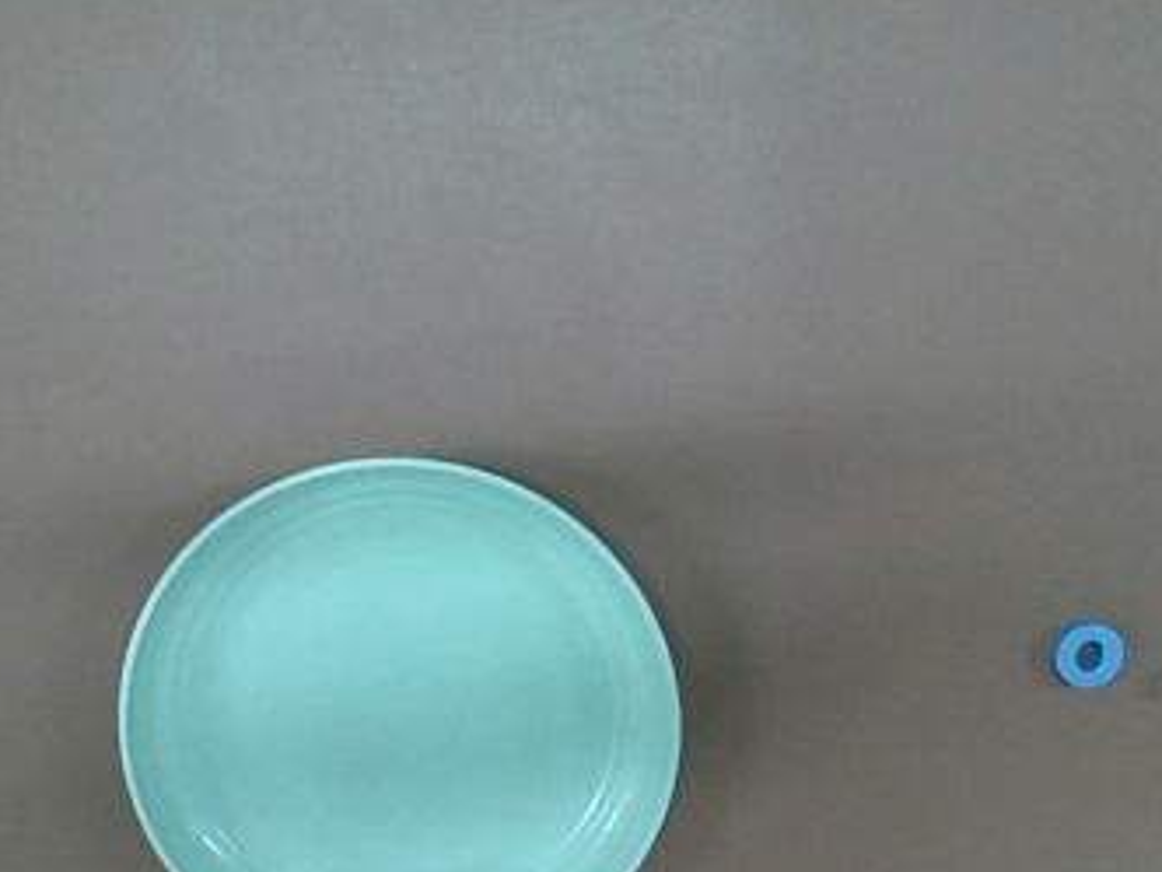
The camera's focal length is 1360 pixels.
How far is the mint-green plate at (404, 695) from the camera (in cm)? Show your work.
True span ≈ 19.8 cm
Opposite edges: (120, 723), (680, 723)
Span in the image = 680 - 120 = 560 px
Distance from the camera = focal length × true span / span in the image = 1360 × 19.8 / 560 = 48.1 cm
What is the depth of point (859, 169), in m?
0.46
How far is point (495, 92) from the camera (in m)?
0.46
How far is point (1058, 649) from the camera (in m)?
0.50
